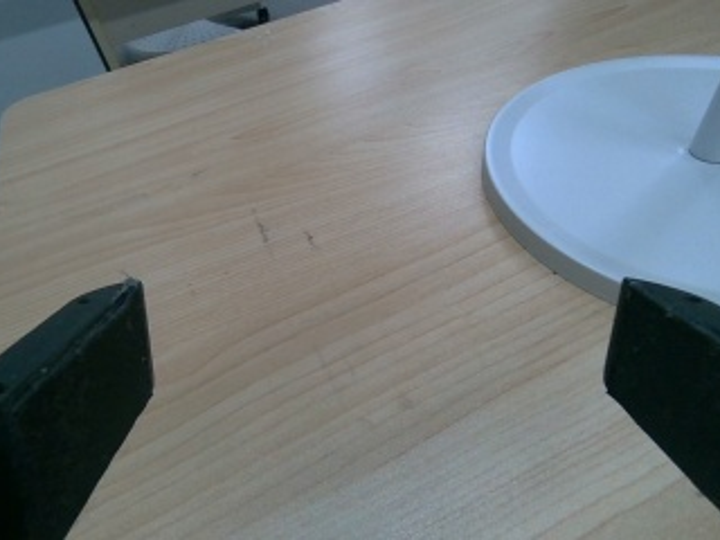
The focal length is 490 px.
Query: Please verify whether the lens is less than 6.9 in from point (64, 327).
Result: Yes.
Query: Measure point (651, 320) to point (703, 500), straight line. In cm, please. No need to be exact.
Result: Roughly 11 cm.
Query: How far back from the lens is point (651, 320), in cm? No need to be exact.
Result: Roughly 8 cm.
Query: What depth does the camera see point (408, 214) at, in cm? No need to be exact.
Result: Roughly 25 cm.
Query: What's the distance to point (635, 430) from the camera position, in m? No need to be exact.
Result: Roughly 0.17 m.
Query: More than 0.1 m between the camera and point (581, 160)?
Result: Yes.
